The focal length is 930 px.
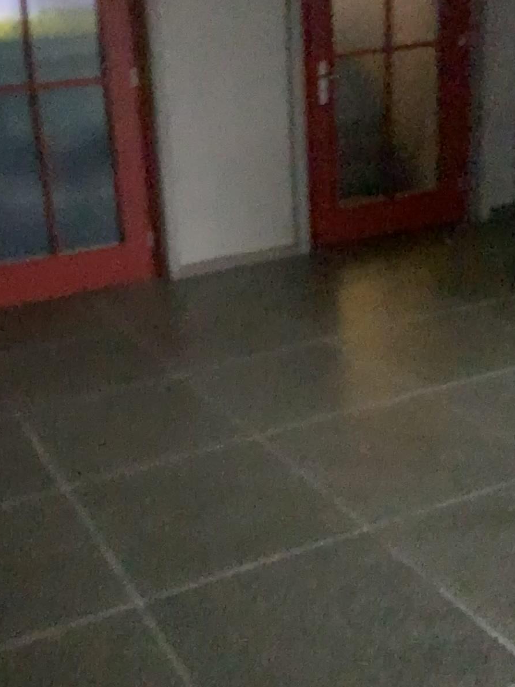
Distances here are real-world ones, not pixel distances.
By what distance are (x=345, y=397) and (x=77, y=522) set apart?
3.94 ft

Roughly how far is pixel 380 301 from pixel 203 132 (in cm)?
133

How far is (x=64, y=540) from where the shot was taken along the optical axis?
8.75ft

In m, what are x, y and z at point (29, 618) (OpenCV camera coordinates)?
(-0.57, 0.69, 2.33)

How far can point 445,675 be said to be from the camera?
2.10m

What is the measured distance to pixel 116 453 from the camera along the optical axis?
3.18 metres

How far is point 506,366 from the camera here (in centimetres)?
372

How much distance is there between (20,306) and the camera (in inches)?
186

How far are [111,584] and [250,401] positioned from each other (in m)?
1.20

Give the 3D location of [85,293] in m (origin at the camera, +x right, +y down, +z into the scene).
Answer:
(-0.91, -0.27, 4.87)

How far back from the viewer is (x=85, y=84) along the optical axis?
187 inches

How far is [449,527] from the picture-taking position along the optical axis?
265 centimetres

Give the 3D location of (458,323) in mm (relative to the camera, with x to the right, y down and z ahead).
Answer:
(893, -91, 4210)

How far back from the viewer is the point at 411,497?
2.82 m

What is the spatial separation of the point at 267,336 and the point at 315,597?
1.91m

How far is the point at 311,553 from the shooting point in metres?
2.57
